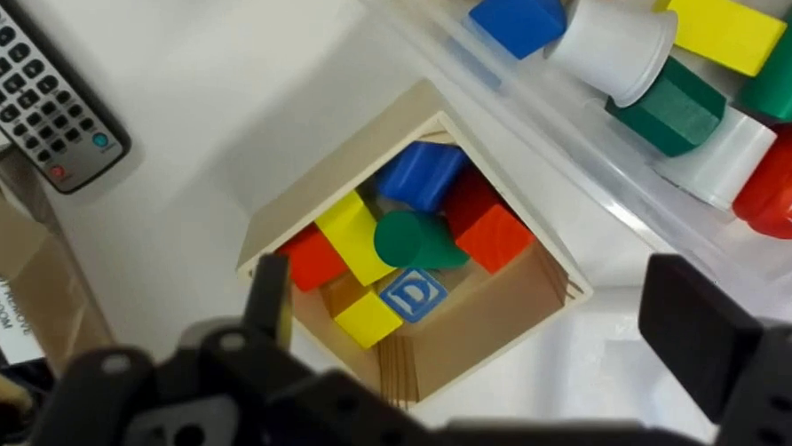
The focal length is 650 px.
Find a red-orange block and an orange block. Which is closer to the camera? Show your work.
Red-orange block: at (493, 234), depth ≈ 30.0 cm
Orange block: at (320, 266), depth ≈ 34.0 cm
Comparison: 30.0 < 34.0
Closer to the camera: red-orange block
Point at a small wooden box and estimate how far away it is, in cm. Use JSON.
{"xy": [501, 304], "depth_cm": 36.4}
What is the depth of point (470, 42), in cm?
34.0
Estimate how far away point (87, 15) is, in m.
0.33
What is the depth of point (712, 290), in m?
0.14
